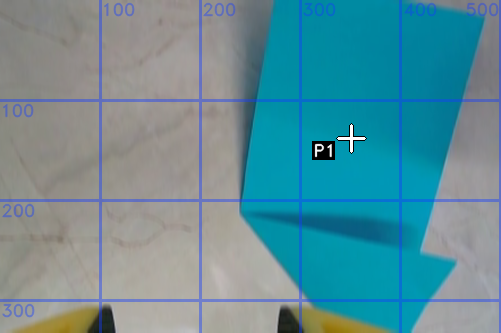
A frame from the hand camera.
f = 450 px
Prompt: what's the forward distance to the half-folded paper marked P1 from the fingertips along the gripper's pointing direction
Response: About 4.3 inches along the axis.

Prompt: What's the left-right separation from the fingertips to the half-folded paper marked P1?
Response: Just about 2.7 inches right.

